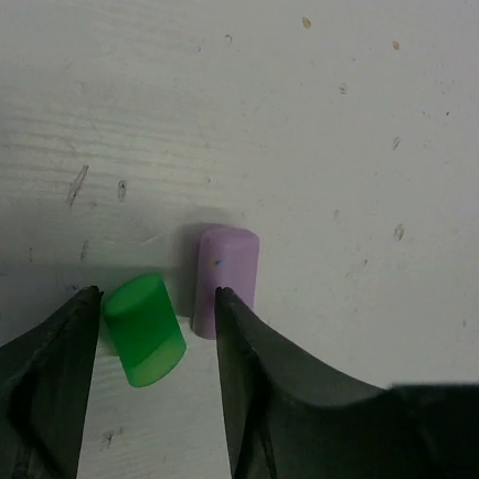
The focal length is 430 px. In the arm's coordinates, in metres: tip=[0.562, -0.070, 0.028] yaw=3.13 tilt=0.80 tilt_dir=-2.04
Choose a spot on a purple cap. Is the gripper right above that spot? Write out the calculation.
Purple cap: at (227, 262)
Spot straight below the gripper: (160, 290)
Gap right in the picture ≈ 0.023 m
Gap up in the picture ≈ 0.009 m
Picture right, in the arm's axes = (cos(yaw), sin(yaw)) = (cos(3.13), sin(3.13)) = (-1.000, 0.012)
Picture up, in the arm's axes = (-sin(yaw), cos(yaw)) = (-0.012, -1.000)
Move = gap right × picture right + gap up × picture up = 0.023 × (-1.000, 0.012) + 0.009 × (-0.012, -1.000) = (-0.023, -0.009) m
New position = tip + move = (0.562, -0.070) + (-0.023, -0.009) = (0.539, -0.079) m
Distance to move = √((-0.023)² + (-0.009)²) = 0.025 m
Lined up (within 0.02 m)? 0.025 ≥ 0.02, so no
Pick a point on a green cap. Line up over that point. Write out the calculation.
Green cap: at (139, 316)
Spot straight below the gripper: (160, 290)
Gap right in the picture ≈ -0.009 m
Gap up in the picture ≈ -0.007 m
Picture right, in the arm's axes = (cos(yaw), sin(yaw)) = (cos(3.13), sin(3.13)) = (-1.000, 0.012)
Picture up, in the arm's axes = (-sin(yaw), cos(yaw)) = (-0.012, -1.000)
Move = gap right × picture right + gap up × picture up = -0.009 × (-1.000, 0.012) + (-0.007) × (-0.012, -1.000) = (0.009, 0.007) m
New position = tip + move = (0.562, -0.070) + (0.009, 0.007) = (0.571, -0.063) m
Distance to move = √(0.009² + 0.007²) = 0.011 m
Lined up to begin with (within 0.02 m)? 0.011 < 0.02, so yes
